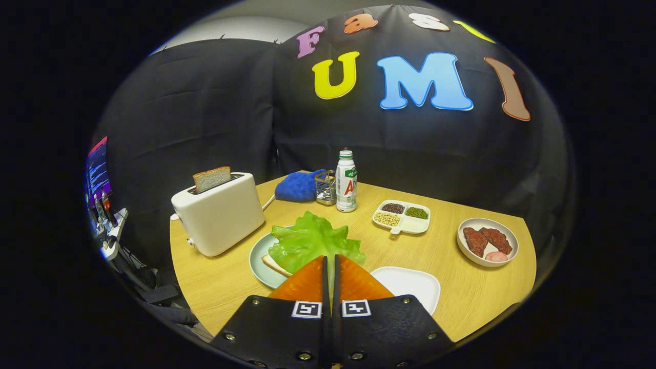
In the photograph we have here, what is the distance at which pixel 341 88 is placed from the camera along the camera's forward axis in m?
0.66

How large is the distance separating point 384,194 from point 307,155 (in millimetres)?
553

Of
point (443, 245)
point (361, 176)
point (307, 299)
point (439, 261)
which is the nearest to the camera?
point (307, 299)

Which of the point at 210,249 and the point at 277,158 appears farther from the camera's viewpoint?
the point at 277,158

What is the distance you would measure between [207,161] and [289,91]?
74.6cm

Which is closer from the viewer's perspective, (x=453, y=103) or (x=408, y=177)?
(x=453, y=103)

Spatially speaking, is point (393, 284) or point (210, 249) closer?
point (393, 284)

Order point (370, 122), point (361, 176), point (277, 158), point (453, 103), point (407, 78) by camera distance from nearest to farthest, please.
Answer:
1. point (453, 103)
2. point (407, 78)
3. point (370, 122)
4. point (361, 176)
5. point (277, 158)

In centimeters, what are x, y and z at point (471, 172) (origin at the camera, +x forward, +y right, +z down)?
(43.0, 48.1, -7.2)

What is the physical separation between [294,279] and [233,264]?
290 millimetres

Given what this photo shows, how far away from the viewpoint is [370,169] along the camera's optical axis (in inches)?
27.91

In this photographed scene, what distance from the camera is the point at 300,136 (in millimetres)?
958

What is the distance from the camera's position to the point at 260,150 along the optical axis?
113.6cm

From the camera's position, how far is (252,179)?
0.39 meters

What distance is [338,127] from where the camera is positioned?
75.4 cm

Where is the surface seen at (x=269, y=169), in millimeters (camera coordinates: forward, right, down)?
(1238, -497, -190)

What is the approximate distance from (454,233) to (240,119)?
4.371ft

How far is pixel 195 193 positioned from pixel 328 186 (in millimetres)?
400

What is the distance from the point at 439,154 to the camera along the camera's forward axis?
489mm

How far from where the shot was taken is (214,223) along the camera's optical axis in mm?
292

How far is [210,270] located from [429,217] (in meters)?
0.57

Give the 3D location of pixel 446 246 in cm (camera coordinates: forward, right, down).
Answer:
(31.0, 26.9, 15.1)

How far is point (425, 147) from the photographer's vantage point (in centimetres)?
51.8
